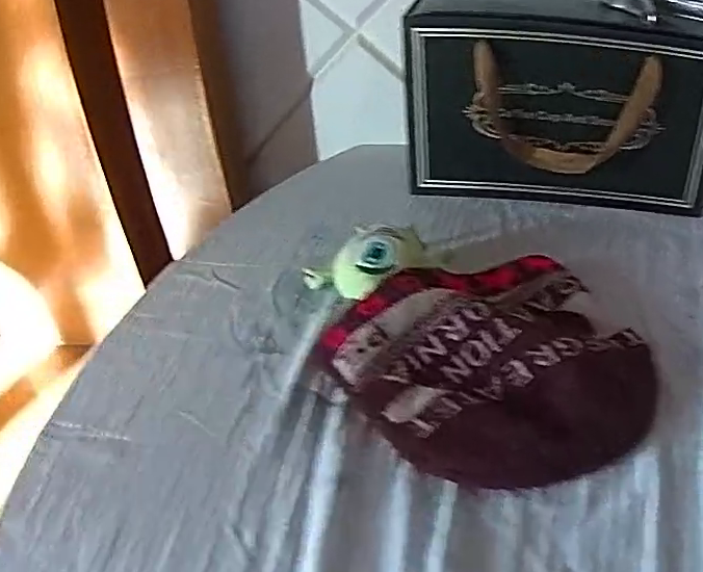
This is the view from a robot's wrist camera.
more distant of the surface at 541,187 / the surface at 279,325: the surface at 541,187
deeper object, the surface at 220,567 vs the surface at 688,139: the surface at 688,139
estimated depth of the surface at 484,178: 57.3 cm
